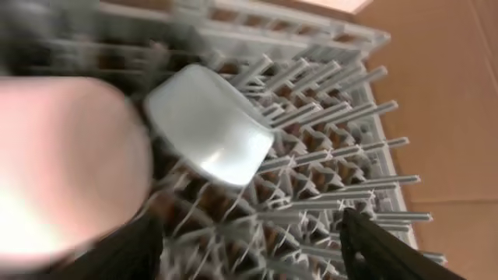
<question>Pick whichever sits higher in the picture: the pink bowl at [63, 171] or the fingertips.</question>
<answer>The pink bowl at [63, 171].</answer>
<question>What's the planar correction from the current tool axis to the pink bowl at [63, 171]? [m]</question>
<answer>Left 0.093 m, up 0.003 m.</answer>
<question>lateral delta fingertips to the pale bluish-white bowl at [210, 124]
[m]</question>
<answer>Left 0.028 m.</answer>
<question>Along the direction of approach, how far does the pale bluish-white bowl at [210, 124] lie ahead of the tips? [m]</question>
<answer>Approx. 0.110 m.</answer>
